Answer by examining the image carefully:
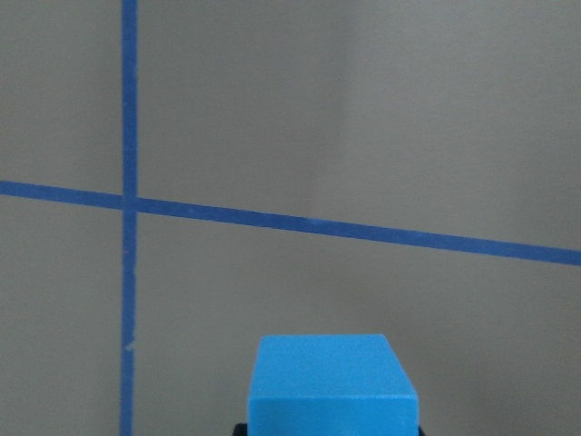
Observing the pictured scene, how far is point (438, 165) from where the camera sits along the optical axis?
267 millimetres

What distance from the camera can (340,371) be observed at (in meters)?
0.133

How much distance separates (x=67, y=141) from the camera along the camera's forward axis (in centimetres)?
27.9

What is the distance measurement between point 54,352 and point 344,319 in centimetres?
21.4

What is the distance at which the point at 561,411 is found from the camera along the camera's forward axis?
0.954 ft

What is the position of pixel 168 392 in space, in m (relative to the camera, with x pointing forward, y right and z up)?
(0.308, -0.090, -0.130)

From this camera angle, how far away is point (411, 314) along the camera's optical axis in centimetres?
28.6

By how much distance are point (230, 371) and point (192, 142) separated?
0.164m

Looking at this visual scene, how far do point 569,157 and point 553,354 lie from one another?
133 millimetres

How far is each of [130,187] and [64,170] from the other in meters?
0.047

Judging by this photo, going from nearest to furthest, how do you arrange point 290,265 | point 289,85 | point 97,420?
point 289,85
point 290,265
point 97,420

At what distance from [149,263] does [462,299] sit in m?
0.215

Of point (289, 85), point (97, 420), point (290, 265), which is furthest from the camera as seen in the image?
point (97, 420)

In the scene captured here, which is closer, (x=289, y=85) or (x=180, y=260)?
(x=289, y=85)

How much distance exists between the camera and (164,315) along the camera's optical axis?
29.8 cm

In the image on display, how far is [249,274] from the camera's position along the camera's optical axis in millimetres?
288

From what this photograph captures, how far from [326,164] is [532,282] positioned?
0.157 metres

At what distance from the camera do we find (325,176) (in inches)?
10.74

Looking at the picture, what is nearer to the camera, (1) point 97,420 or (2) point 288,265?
(2) point 288,265

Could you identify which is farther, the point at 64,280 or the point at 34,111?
the point at 64,280

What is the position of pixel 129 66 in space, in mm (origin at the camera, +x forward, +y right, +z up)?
(267, -103, 96)

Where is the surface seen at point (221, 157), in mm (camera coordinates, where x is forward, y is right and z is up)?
(275, -46, 39)

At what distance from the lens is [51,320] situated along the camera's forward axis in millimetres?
304
